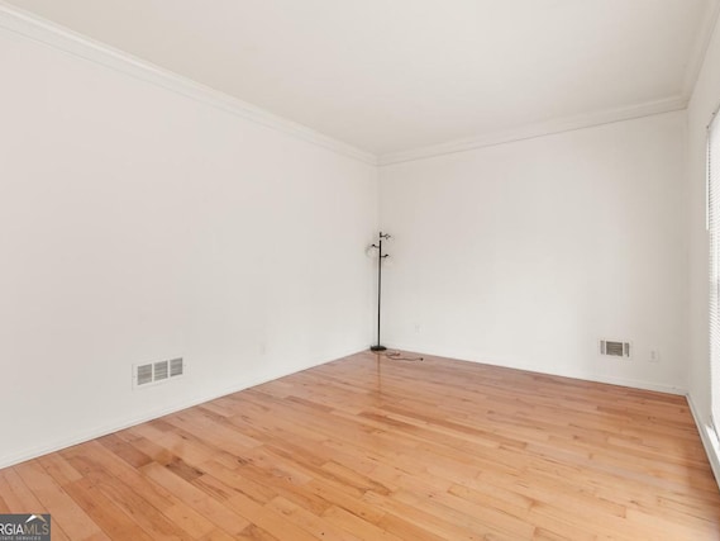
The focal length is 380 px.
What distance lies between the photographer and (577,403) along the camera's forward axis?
3173 mm

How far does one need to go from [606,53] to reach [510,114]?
1.16m

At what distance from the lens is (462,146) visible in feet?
15.1

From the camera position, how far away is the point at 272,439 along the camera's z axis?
264 cm

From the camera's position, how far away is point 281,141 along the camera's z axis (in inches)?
161

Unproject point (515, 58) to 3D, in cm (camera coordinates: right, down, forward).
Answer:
(115, -156, 277)

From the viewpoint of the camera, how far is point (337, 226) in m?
4.82

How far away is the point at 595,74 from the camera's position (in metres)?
2.96

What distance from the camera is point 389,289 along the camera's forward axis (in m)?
5.36

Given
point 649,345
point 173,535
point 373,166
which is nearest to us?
point 173,535

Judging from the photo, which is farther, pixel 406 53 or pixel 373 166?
pixel 373 166

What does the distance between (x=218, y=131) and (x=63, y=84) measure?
113 centimetres

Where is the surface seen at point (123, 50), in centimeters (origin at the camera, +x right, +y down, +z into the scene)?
(-168, -157, 278)

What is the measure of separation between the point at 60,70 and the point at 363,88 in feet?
7.04

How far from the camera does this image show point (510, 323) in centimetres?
430

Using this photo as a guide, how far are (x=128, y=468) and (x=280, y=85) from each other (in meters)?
3.00

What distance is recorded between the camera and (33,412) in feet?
8.08

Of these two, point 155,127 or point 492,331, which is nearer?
point 155,127

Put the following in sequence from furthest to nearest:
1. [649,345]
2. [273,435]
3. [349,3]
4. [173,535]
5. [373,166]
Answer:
1. [373,166]
2. [649,345]
3. [273,435]
4. [349,3]
5. [173,535]

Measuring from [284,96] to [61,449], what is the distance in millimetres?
3164

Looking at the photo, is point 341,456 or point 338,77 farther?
point 338,77

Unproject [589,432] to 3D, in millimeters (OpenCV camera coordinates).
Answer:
(1617, 1143, 2624)

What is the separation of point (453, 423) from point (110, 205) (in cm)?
297
